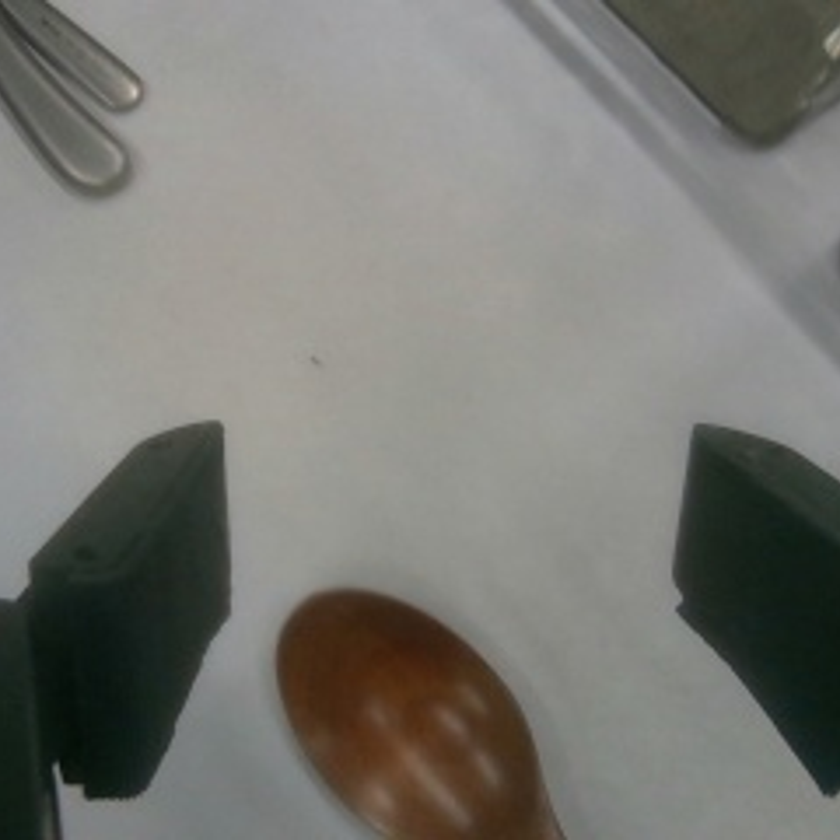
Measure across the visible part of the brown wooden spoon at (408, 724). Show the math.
Real span ≈ 4.5 cm
Endpoints: (305, 756), (513, 693)
Apparent span = √((513 − 305)² + (756 − 693)²) = 217 px
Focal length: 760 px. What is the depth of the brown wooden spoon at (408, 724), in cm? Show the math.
Distance = focal length × real span / apparent span = 760 × 4.5 / 217 = 15.8 cm
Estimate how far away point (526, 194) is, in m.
0.210
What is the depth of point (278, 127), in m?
0.215
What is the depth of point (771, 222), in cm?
20.8
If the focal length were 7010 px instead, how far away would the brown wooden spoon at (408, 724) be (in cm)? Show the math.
Distance = focal length × real span / apparent span = 7010 × 4.5 / 217 = 145.4 cm
